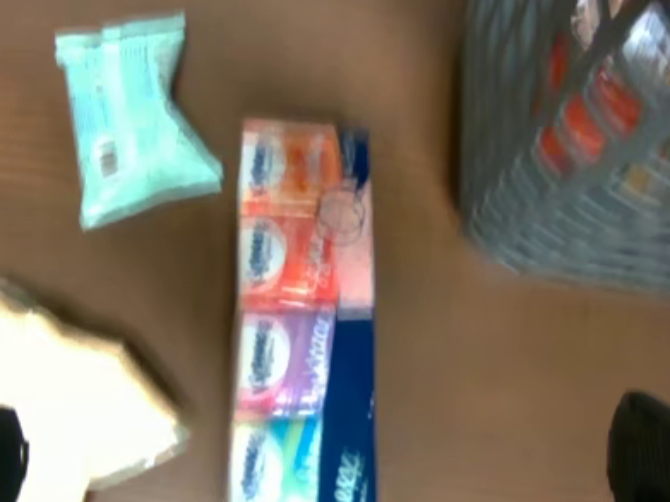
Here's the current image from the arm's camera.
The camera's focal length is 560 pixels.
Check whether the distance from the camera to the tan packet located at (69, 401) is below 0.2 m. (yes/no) No.
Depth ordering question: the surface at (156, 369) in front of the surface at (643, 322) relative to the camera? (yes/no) Yes.
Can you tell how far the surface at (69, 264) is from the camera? 0.324 m.
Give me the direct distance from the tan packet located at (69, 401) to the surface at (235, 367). 0.088 m.
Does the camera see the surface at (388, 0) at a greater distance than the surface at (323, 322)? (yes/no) Yes.
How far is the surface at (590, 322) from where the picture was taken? 0.377 m.
